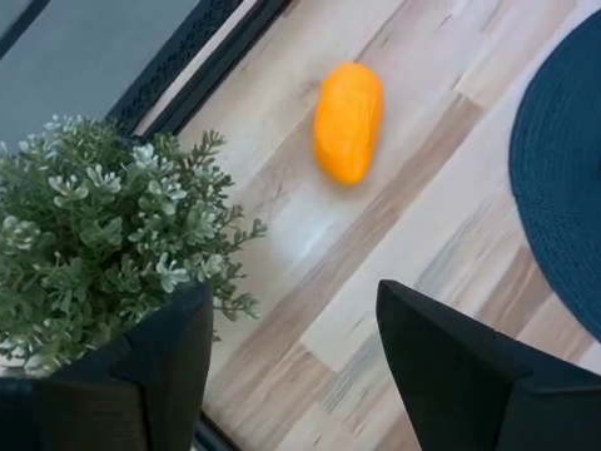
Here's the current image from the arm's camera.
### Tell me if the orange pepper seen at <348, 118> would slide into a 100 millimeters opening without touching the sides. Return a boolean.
True

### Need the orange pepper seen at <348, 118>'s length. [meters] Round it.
0.11 meters

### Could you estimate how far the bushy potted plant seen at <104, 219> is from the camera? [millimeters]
204 millimeters

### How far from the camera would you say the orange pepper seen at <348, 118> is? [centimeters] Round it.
34 centimeters

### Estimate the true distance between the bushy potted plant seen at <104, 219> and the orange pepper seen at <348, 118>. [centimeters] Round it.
22 centimeters

